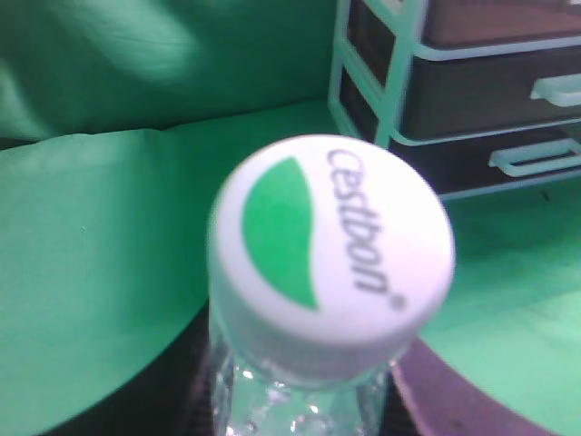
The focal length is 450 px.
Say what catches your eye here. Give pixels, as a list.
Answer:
- water bottle [330, 249]

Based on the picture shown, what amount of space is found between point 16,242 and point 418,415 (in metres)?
0.52

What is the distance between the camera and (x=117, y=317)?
1.376 ft

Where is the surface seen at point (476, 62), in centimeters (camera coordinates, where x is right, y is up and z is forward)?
(16.4, 12.5, 39.8)

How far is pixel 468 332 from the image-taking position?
0.41m

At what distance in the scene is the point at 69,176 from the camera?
0.55m

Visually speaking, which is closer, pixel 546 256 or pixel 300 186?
pixel 300 186

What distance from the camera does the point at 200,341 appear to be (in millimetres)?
89

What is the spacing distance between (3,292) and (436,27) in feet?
1.53

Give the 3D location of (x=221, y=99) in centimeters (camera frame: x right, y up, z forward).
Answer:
(-9.7, 14.6, 62.8)

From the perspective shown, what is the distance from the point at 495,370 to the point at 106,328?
346mm

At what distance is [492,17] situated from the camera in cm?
36.9

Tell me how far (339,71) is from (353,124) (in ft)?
0.26

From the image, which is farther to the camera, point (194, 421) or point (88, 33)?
point (88, 33)

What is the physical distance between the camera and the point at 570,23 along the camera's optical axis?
389 mm

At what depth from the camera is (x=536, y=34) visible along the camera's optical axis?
390 millimetres

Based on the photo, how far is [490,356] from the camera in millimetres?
397

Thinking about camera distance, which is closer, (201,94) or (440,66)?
(440,66)
